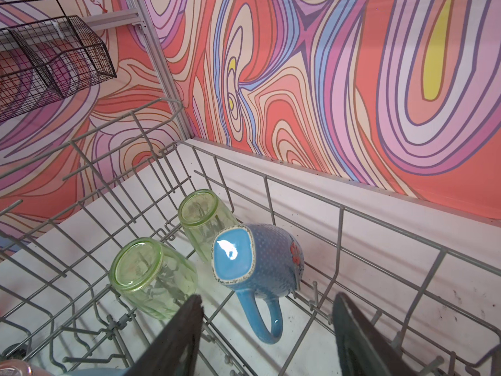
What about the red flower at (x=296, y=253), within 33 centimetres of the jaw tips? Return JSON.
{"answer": true}

